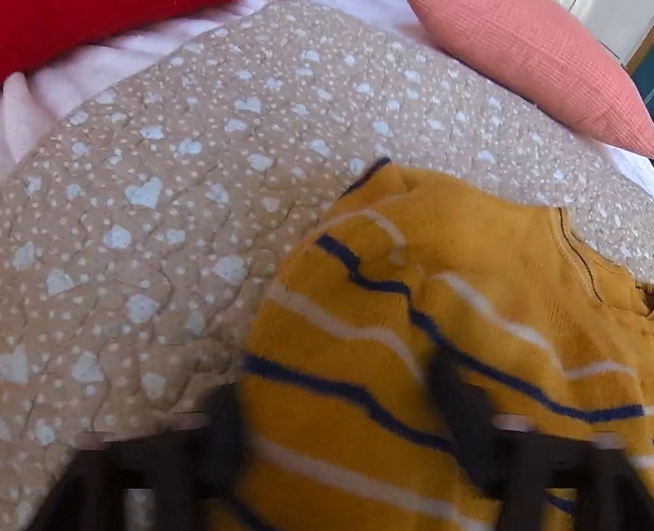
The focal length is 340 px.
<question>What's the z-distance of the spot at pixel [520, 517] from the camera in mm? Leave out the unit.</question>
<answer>41</answer>
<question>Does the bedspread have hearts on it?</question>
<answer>Yes, pale hearts.</answer>
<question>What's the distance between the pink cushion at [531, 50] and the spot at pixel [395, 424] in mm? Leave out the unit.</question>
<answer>419</answer>
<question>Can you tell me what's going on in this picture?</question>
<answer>A gripper is positioned over a striped mustard-coloured garment lying on a quilted bedspread, with red and pink cushions near the top.</answer>
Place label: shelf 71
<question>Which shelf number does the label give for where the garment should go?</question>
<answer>The label says it should go on shelf 71.</answer>
